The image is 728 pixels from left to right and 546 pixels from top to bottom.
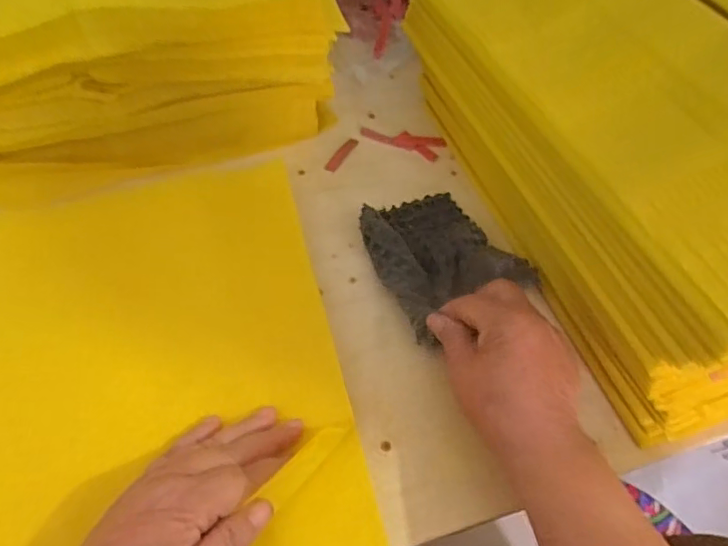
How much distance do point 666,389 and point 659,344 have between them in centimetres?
5.2

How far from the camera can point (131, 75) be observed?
0.42 meters

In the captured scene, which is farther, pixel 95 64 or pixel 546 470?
pixel 95 64

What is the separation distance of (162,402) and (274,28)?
0.28 metres

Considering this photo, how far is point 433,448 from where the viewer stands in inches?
14.14

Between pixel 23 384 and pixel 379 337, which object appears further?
pixel 379 337

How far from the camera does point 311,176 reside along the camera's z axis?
499 millimetres

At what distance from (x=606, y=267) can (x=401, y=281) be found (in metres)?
0.15

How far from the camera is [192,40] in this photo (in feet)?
1.34

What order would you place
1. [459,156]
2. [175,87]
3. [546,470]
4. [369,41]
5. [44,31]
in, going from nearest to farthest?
[546,470] → [44,31] → [175,87] → [459,156] → [369,41]

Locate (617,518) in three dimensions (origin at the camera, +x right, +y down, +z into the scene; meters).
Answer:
(0.123, 0.119, 0.270)

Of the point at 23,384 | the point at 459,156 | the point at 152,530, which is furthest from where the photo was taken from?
the point at 459,156

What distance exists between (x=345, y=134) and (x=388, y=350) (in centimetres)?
23.2

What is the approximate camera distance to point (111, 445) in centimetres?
32.5

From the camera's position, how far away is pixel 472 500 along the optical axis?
339 mm

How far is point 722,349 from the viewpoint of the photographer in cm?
25.4

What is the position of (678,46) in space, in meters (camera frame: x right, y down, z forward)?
(0.187, -0.134, 0.330)

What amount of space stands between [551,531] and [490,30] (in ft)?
1.05

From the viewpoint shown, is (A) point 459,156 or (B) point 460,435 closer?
(B) point 460,435

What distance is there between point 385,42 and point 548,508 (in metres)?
0.47

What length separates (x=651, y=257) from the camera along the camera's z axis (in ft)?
0.92

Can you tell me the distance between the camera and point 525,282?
1.367 feet

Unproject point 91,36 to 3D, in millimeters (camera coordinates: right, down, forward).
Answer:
(-190, -165, 387)
